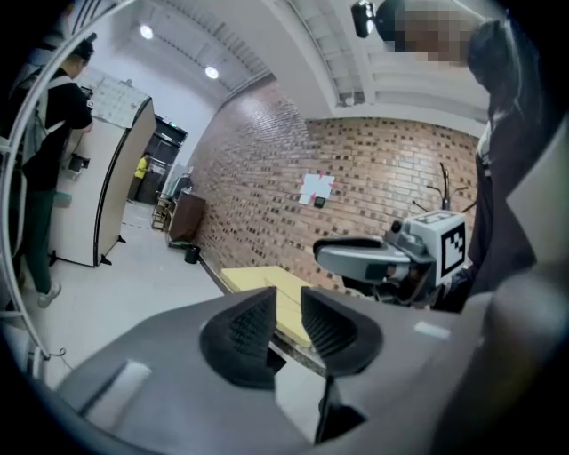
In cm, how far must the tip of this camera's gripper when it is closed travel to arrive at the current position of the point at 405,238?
15.0

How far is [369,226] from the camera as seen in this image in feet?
2.90

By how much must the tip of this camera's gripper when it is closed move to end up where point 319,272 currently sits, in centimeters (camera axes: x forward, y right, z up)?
(88.6, 24.5, -33.3)

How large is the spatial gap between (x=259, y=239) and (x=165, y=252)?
67.50 inches

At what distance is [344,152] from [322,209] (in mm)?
587

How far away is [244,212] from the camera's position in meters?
1.59

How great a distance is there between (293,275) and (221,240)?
117.0 centimetres

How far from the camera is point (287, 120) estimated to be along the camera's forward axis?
1635mm

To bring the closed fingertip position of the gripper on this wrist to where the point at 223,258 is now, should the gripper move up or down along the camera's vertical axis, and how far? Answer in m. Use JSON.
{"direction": "down", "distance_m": 0.409}

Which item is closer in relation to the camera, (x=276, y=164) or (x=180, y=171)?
(x=276, y=164)

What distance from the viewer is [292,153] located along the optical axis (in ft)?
4.69

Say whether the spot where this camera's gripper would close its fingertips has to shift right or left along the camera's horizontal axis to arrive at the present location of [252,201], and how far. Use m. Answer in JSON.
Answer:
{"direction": "left", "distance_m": 0.423}

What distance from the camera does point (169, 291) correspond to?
1.05 m

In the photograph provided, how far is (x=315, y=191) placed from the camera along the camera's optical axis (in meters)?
1.17

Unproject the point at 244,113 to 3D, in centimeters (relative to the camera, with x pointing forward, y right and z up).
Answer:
(253.8, -99.6, 258.7)

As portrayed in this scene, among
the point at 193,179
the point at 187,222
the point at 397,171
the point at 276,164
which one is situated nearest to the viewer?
the point at 397,171

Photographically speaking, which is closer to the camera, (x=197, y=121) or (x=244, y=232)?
(x=244, y=232)

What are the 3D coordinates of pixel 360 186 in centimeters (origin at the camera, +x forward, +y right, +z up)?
(97.1, 58.4, 29.6)

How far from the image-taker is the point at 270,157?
1.60 m

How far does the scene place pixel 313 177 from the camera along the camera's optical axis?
1.21 m

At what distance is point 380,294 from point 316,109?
5.884ft

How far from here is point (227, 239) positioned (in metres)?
1.67

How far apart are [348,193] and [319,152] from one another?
0.55 metres

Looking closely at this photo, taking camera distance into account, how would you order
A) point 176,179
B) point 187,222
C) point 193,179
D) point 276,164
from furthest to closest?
point 193,179 > point 176,179 > point 187,222 > point 276,164

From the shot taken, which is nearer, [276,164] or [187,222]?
[276,164]

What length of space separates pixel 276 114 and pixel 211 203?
1873 millimetres

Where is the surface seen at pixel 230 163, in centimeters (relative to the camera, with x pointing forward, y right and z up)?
(212.7, -99.3, 105.7)
